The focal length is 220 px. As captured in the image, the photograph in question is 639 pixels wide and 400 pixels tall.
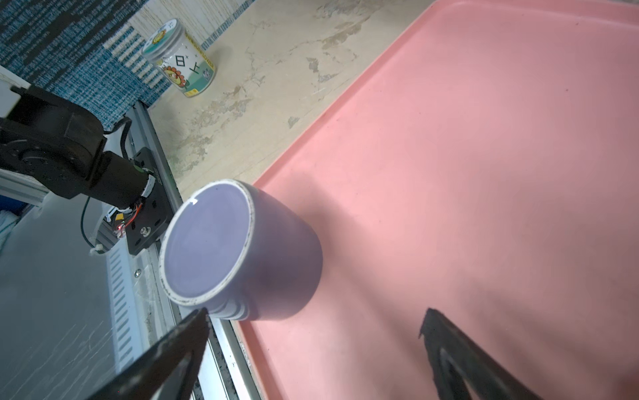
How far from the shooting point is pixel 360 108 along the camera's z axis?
0.801 feet

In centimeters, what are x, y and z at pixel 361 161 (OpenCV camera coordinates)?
(4.4, -3.2, 21.6)

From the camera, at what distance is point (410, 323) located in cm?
14.9

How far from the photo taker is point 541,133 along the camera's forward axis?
0.17 meters

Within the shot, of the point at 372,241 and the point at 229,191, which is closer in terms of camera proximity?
the point at 229,191

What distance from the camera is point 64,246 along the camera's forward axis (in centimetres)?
38.0

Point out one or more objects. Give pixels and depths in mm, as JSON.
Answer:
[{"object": "purple mug", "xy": [235, 256], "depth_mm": 127}]

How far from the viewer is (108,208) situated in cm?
37.1

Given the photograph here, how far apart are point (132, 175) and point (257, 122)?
0.618 ft

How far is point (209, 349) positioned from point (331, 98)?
0.28 meters

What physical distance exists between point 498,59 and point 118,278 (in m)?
0.48

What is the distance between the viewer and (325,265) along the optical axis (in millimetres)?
189

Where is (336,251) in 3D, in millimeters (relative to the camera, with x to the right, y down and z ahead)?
(18, 43, 190)

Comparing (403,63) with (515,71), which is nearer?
(515,71)

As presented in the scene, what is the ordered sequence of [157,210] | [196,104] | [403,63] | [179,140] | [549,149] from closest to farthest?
[549,149] < [403,63] < [157,210] < [179,140] < [196,104]

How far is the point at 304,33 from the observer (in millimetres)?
360

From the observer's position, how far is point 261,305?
0.14m

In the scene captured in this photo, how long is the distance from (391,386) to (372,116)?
0.21 meters
